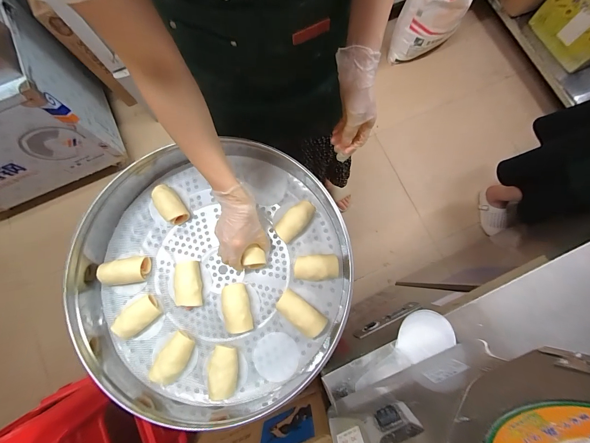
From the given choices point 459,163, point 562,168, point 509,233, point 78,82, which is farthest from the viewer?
point 459,163

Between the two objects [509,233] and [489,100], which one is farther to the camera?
[489,100]

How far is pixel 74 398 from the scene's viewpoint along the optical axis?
0.70 meters

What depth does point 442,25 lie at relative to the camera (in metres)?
1.24

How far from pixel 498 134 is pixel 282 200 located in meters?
1.35

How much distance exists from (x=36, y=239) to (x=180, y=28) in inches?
52.52

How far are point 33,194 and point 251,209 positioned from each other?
4.051ft

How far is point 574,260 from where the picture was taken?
47.4 centimetres

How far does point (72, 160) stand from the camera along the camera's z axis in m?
1.08

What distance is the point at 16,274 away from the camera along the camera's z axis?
1264 mm

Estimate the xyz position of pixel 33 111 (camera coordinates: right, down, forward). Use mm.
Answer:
(-809, -339, 832)

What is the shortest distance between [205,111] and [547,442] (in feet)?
1.62

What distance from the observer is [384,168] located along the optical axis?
1.34 meters

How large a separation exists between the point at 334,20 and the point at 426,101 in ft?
4.61

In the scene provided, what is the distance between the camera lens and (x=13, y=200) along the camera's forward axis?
1127 mm

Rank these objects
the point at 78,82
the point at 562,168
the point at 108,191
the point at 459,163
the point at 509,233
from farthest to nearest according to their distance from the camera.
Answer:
1. the point at 459,163
2. the point at 509,233
3. the point at 78,82
4. the point at 562,168
5. the point at 108,191

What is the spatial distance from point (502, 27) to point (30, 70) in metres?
2.02

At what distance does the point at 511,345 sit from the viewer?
1.394 feet

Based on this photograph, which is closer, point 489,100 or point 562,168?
point 562,168

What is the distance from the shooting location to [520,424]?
0.20 meters

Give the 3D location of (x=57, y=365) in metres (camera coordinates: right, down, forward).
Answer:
(-1.046, 0.632, 1.184)

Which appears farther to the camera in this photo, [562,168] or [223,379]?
[562,168]

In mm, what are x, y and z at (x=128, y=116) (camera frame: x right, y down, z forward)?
(-818, -514, 1321)
